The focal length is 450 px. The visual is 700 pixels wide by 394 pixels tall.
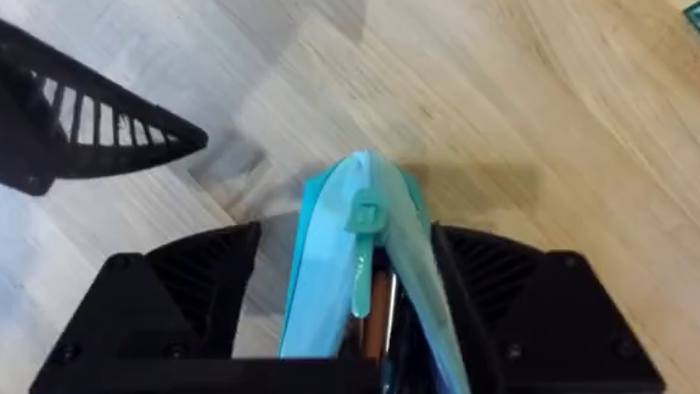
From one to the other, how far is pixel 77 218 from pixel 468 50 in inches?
11.36

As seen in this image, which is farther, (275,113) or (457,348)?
(275,113)

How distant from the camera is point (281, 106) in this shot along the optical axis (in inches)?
11.86

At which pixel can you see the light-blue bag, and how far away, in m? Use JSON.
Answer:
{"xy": [354, 286], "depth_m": 0.203}

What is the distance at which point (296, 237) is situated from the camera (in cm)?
28.7

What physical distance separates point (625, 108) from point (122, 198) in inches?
13.64

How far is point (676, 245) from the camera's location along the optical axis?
307 millimetres

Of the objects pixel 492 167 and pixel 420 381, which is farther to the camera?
pixel 492 167

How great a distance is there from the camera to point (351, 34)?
302mm

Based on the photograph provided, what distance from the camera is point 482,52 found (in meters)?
0.304

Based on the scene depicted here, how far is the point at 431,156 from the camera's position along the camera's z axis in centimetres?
30.3

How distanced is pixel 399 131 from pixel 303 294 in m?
0.126

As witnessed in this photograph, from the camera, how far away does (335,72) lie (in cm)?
30.2

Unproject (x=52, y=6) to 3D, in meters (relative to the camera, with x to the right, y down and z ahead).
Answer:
(-0.202, -0.130, 0.298)

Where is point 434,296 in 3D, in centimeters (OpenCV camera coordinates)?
(4.1, 4.9, 22.2)

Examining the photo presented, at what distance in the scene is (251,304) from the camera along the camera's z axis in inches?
11.83

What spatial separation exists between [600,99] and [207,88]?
0.876 feet

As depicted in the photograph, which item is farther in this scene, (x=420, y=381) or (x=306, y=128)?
(x=306, y=128)
